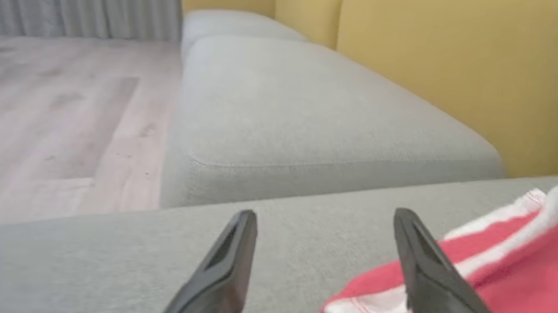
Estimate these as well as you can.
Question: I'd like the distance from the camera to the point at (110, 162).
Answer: About 1.187 metres.

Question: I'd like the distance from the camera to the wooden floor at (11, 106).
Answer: About 1.610 metres.

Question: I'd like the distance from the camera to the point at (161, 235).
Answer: About 0.259 metres.

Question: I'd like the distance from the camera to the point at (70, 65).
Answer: About 2.303 metres.

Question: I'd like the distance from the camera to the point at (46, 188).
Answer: About 1.026 metres.

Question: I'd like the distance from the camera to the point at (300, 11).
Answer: About 1.957 metres.

